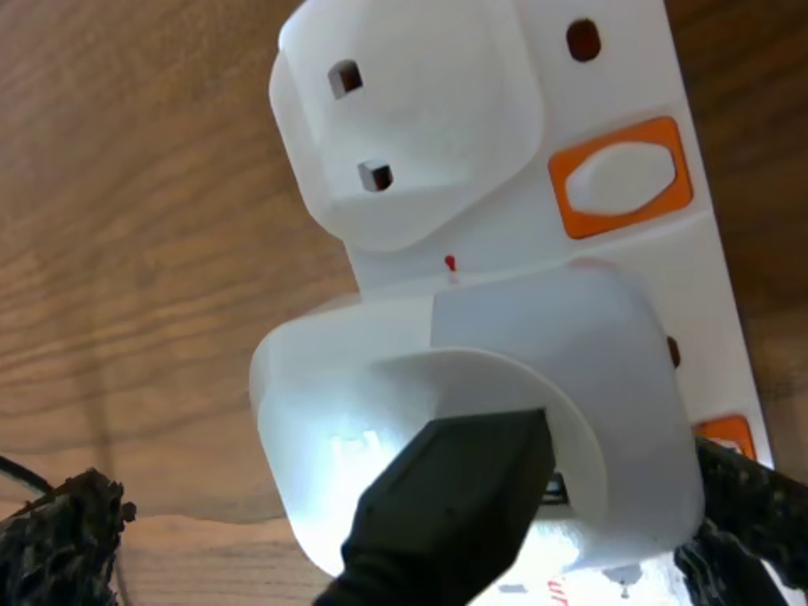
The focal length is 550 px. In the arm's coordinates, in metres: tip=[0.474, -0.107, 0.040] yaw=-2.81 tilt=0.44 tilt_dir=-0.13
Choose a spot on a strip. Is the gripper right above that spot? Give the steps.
Strip: at (573, 69)
Going straight down, the gripper lands at: (364, 501)
Error right in the picture ≈ 0.027 m
Error up in the picture ≈ 0.072 m
Picture right, in the arm's axes = (cos(yaw), sin(yaw)) = (cos(-2.81), sin(-2.81)) = (-0.946, -0.326)
Picture up, in the arm's axes = (-sin(yaw), cos(yaw)) = (0.326, -0.946)
Move = error right × picture right + error up × picture up = 0.027 × (-0.946, -0.326) + 0.072 × (0.326, -0.946) = (-0.002, -0.077) m
New position = tip + move = (0.474, -0.107) + (-0.002, -0.077) = (0.472, -0.184) m
Distance to move = √((-0.002)² + (-0.077)²) = 0.077 m
Lined up (within 0.02 m)? 0.077 ≥ 0.02, so no
